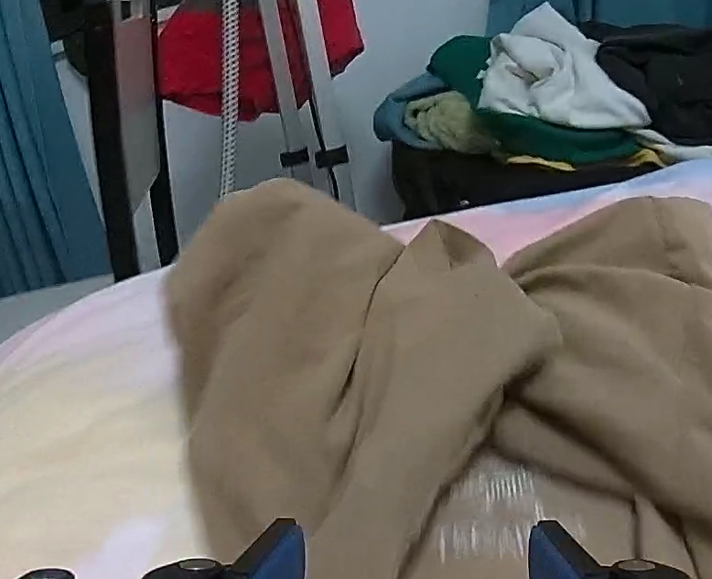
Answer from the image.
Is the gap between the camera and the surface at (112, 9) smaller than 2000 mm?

yes

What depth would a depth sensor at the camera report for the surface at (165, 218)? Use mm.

1234 mm

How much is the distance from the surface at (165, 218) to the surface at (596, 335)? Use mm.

1032 mm

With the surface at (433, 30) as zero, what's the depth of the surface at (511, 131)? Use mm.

-383 mm

